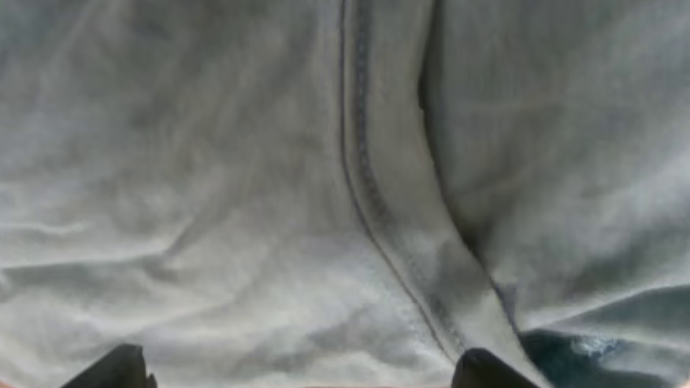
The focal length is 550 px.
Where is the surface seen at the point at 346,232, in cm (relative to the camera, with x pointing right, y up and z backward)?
(0.0, -1.0, -14.7)

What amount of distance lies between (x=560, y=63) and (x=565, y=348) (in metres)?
0.07

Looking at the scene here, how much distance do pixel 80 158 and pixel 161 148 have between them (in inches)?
1.06

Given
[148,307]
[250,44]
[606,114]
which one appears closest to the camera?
[606,114]

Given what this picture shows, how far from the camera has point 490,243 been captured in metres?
0.14

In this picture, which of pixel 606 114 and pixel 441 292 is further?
pixel 441 292

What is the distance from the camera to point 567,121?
0.12 m

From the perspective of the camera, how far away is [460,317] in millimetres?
146

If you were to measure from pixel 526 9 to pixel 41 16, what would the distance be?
0.431 feet

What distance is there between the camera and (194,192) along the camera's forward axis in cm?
15.7

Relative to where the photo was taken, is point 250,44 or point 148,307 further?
point 148,307

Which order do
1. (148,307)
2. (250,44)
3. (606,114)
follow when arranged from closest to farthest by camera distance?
(606,114)
(250,44)
(148,307)

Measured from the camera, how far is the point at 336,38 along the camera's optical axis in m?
0.13

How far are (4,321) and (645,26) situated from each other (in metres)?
0.23

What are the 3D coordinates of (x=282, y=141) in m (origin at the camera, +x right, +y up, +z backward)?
(-0.017, 0.014, -0.147)

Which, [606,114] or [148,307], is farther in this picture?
[148,307]

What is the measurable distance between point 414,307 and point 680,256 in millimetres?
62

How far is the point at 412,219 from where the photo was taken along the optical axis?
0.14 m

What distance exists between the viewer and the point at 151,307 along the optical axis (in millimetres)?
180

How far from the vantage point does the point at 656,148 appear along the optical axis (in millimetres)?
117

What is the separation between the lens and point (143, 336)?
0.617 feet

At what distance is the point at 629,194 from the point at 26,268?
19.2 cm

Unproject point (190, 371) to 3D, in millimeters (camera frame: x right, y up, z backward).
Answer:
(-53, -60, -185)
